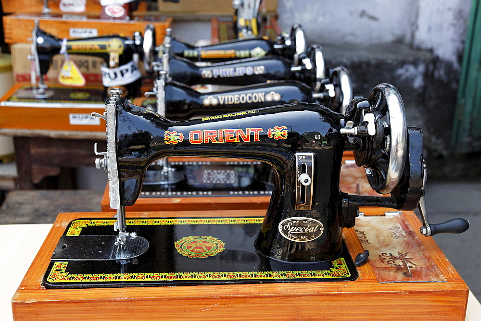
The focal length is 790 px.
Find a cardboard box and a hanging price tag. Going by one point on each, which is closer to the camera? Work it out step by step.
Cardboard box: at (55, 67), depth ≈ 254.9 cm
Hanging price tag: at (69, 70), depth ≈ 226.7 cm
Comparison: 226.7 < 254.9
Closer: hanging price tag
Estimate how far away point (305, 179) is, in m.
1.37
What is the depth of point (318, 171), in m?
1.38
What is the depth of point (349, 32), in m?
3.49
